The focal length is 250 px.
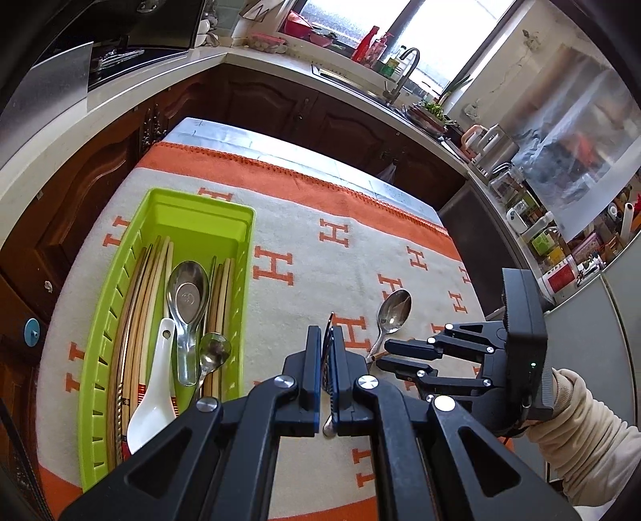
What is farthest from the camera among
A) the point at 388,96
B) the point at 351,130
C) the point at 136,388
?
the point at 388,96

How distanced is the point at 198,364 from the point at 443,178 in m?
1.12

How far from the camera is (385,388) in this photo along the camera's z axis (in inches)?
2.94

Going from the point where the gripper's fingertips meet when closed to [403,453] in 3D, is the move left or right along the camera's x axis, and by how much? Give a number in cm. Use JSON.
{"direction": "right", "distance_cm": 2.1}

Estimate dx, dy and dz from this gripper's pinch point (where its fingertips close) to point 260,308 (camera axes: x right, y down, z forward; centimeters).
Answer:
(-5.7, 0.1, 10.5)

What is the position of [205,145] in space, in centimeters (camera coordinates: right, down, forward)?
(-19.1, -21.2, 34.2)

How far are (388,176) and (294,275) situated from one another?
31.97 inches

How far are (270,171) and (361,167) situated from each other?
0.65 m

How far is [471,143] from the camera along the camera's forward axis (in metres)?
1.00

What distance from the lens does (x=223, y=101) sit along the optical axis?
64.5cm

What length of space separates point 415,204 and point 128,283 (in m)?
0.61

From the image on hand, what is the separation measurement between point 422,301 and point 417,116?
98.0 cm

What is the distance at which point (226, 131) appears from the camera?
39.7 cm

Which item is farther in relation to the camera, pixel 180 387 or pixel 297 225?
pixel 297 225

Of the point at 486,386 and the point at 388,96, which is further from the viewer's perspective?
the point at 388,96

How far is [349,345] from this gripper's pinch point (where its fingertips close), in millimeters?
138

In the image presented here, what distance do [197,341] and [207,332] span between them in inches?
0.50

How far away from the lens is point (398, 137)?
79.9 cm

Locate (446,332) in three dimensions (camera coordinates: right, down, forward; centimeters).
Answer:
(13.3, 6.2, 22.7)

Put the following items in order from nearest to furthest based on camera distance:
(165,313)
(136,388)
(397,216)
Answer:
(136,388) → (165,313) → (397,216)

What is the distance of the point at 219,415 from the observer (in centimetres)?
6.2

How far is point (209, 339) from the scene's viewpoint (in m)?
0.17

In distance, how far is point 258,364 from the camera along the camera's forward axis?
203 millimetres

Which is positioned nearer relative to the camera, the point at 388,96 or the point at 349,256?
the point at 349,256

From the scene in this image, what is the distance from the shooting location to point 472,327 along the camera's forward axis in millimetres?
216

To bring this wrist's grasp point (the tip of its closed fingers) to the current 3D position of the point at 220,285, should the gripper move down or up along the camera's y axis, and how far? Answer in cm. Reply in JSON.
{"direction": "up", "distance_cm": 2.2}

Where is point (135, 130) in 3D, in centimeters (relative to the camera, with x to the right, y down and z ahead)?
(-33.3, -25.7, 29.5)
